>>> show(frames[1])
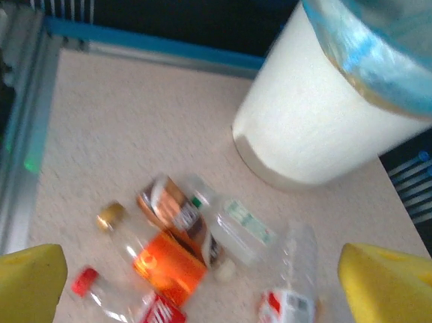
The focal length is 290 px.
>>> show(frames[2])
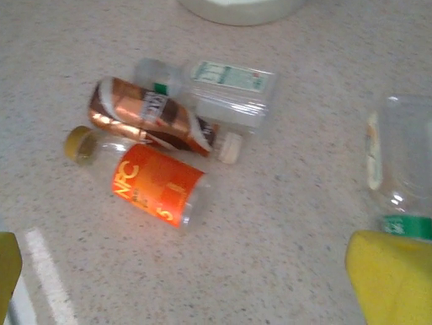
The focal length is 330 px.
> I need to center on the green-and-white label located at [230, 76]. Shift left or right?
Right.
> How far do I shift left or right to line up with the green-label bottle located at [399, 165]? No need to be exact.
Right by 8 in.
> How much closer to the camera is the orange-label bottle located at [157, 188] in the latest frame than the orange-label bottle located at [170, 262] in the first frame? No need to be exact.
2 in.
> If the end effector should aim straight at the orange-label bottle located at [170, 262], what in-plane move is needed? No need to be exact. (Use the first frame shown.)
Left by 1 in / down by 8 in.
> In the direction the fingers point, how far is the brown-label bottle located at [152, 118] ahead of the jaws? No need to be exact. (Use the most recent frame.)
9 in.
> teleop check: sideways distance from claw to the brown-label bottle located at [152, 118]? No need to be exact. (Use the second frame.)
Left by 1 in.
